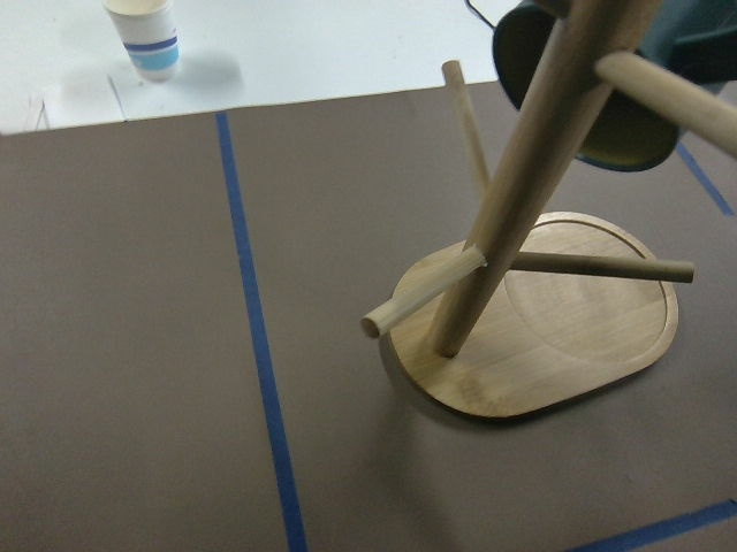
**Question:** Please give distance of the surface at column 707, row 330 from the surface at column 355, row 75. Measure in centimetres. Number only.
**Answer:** 47.3

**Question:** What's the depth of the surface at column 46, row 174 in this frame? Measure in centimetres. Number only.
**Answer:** 40.8

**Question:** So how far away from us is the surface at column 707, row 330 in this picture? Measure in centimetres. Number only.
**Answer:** 39.0

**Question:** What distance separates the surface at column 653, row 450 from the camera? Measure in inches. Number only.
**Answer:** 13.4

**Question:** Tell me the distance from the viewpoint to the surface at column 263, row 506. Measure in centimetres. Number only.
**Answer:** 30.3

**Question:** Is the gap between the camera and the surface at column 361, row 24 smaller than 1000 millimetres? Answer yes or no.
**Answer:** yes

